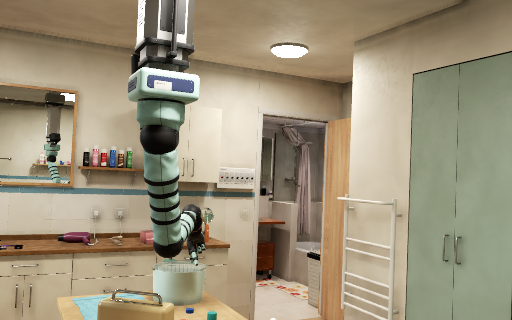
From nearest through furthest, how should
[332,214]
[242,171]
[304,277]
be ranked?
[242,171] → [332,214] → [304,277]

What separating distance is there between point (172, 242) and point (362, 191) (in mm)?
2001

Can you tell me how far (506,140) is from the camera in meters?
2.284

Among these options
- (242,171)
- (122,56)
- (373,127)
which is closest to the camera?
(373,127)

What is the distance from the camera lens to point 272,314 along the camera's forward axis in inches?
184.93

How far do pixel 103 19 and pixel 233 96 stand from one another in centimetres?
145.4

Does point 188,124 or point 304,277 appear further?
point 304,277

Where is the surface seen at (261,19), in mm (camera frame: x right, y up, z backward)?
(36, 912, -2988)

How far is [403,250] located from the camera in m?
2.846

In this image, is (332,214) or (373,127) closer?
(373,127)

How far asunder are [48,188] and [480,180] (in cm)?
299.0

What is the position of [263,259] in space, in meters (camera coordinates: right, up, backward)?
(0.102, -1.349, -6.235)

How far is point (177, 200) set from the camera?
57.03 inches

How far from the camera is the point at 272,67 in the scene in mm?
4284

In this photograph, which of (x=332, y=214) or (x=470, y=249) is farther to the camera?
(x=332, y=214)

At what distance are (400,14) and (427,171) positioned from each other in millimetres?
963

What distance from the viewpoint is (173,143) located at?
4.458 ft

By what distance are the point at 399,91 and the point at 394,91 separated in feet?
0.147

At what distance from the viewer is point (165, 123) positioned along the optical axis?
133.6 cm

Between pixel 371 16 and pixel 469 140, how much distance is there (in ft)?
3.181

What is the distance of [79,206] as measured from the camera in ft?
11.924

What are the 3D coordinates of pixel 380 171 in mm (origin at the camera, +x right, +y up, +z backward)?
(829, -77, -3064)

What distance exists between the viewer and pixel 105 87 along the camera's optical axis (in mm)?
3737
